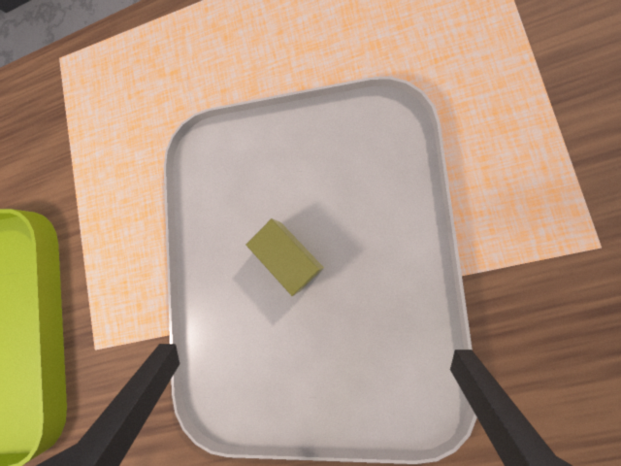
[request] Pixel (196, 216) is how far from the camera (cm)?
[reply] 22.5 centimetres
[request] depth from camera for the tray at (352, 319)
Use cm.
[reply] 19.7 centimetres
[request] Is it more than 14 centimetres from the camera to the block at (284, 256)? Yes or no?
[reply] yes
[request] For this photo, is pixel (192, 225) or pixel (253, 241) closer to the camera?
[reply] pixel (253, 241)
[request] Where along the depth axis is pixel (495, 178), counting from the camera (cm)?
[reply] 19.1 centimetres
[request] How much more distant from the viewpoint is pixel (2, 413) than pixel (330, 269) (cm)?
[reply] 4.1 centimetres
